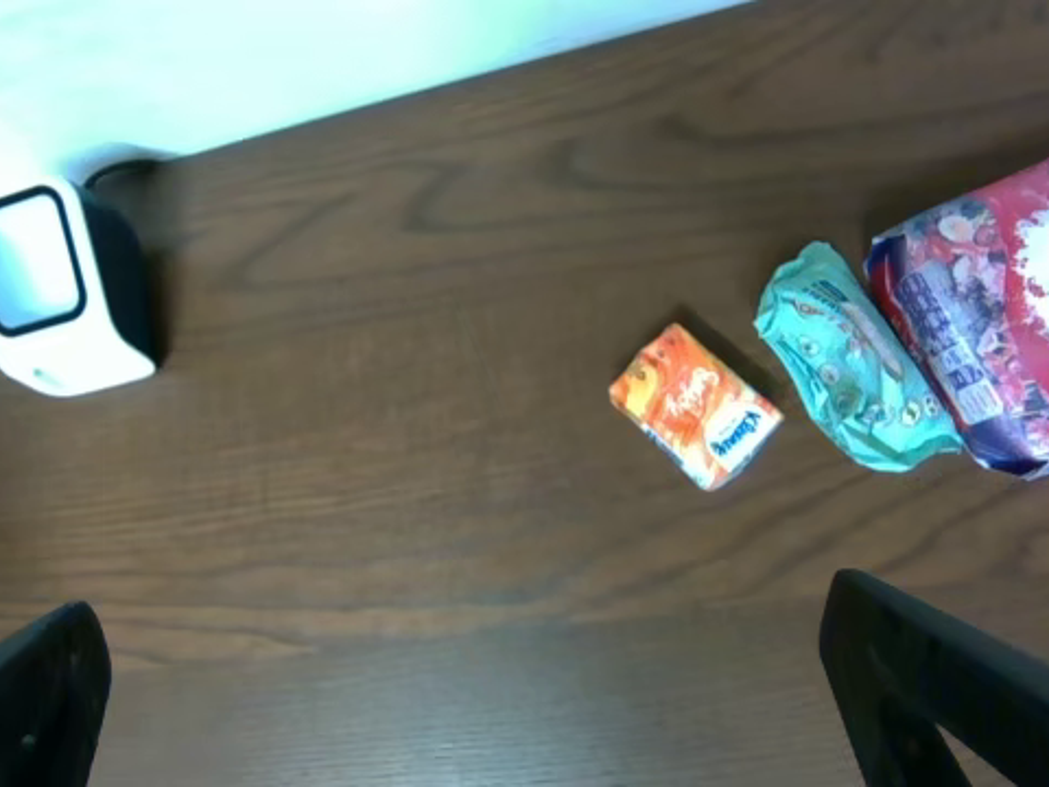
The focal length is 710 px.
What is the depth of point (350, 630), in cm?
41.0
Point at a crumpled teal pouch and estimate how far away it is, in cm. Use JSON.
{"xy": [846, 359], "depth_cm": 34.7}
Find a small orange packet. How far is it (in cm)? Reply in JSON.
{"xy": [696, 405], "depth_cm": 36.1}
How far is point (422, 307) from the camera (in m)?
0.445
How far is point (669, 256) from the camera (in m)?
0.413
